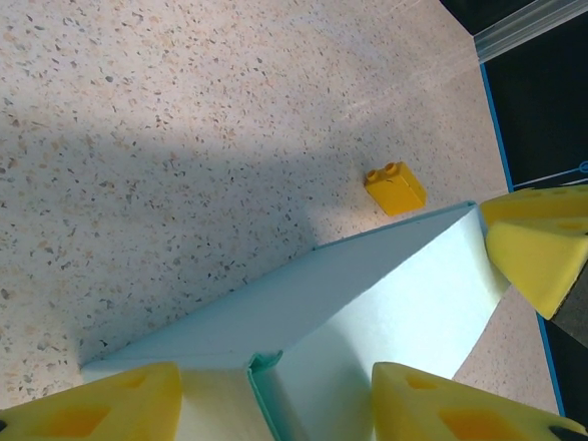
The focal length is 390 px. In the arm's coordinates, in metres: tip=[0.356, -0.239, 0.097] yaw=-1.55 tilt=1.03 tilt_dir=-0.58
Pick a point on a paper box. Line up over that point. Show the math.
Paper box: at (348, 311)
Where the gripper would land: (272, 383)
Gap right in the picture ≈ 0.017 m
Gap up in the picture ≈ 0.018 m
Picture right, in the arm's axes = (cos(yaw), sin(yaw)) = (cos(-1.55), sin(-1.55)) = (0.021, -1.000)
Picture up, in the arm's axes = (-sin(yaw), cos(yaw)) = (1.000, 0.021)
Move = gap right × picture right + gap up × picture up = 0.017 × (0.021, -1.000) + 0.018 × (1.000, 0.021) = (0.018, -0.017) m
Target = tip + move = (0.356, -0.239) + (0.018, -0.017) = (0.374, -0.256) m
Distance to move = √(0.018² + (-0.017)²) = 0.025 m
Lined up to begin with (within 0.02 m)? 0.025 ≥ 0.02, so no
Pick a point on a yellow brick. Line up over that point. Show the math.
Yellow brick: at (394, 188)
Where the gripper would land: (272, 383)
Gap right in the picture ≈ 0.187 m
Gap up in the picture ≈ 0.135 m
Picture right, in the arm's axes = (cos(yaw), sin(yaw)) = (cos(-1.55), sin(-1.55)) = (0.021, -1.000)
Picture up, in the arm's axes = (-sin(yaw), cos(yaw)) = (1.000, 0.021)
Move = gap right × picture right + gap up × picture up = 0.187 × (0.021, -1.000) + 0.135 × (1.000, 0.021) = (0.139, -0.184) m
Target = tip + move = (0.356, -0.239) + (0.139, -0.184) = (0.495, -0.423) m
Distance to move = √(0.139² + (-0.184)²) = 0.231 m
Lined up to begin with (within 0.02 m)? 0.231 ≥ 0.02, so no
